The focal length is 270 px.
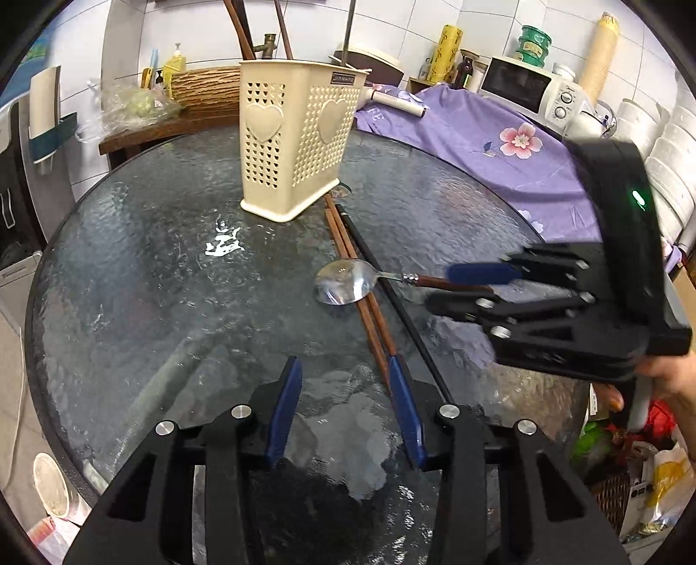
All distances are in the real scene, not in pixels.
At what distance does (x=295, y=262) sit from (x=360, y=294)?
2.61 inches

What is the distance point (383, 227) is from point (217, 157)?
0.296 m

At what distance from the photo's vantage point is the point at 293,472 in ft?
0.385

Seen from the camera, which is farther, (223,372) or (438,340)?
(438,340)

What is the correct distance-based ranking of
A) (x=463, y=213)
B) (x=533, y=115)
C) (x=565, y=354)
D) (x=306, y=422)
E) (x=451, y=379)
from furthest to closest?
(x=533, y=115)
(x=463, y=213)
(x=451, y=379)
(x=306, y=422)
(x=565, y=354)

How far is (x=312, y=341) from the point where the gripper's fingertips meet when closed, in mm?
51

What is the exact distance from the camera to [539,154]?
629 mm

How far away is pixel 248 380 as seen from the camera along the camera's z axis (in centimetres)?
14.8

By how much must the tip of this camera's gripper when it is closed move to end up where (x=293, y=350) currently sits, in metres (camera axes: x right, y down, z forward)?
(-0.035, 0.003, 0.038)

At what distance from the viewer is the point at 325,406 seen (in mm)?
148

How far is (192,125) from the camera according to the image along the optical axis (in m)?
0.526

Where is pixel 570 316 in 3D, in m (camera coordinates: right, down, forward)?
(0.117, 0.013, 0.103)

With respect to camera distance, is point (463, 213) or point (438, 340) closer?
point (438, 340)

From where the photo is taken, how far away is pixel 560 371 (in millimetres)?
89

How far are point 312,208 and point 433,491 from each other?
0.286 meters

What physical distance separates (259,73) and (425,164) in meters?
0.440

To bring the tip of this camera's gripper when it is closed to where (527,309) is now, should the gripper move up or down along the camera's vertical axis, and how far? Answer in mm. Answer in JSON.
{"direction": "up", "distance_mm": 26}

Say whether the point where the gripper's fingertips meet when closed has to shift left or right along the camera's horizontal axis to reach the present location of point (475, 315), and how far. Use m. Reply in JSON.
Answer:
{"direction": "right", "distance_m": 0.075}

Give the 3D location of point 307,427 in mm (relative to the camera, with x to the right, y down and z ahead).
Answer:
(-23, 77, 137)

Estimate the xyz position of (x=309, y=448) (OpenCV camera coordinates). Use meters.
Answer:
(-0.021, 0.087, 0.129)

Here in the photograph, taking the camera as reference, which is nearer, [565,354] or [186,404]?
[565,354]

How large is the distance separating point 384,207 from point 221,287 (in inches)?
8.86

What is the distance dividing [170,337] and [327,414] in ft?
0.381

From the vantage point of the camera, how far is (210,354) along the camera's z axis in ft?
0.500

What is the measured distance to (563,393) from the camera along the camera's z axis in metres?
0.182

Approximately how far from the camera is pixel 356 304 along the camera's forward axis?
206 mm

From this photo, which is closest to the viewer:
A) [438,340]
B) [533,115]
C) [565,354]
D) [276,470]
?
[565,354]
